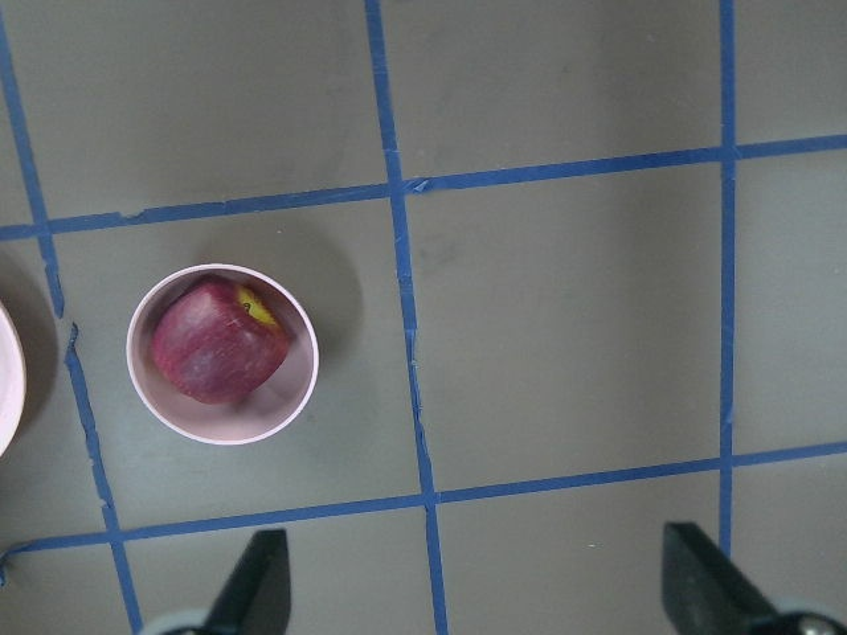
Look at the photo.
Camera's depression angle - 77 degrees
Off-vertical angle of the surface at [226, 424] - 33 degrees
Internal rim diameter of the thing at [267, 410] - 11.2 cm
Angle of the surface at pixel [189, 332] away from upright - 66 degrees
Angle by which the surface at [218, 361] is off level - 10 degrees
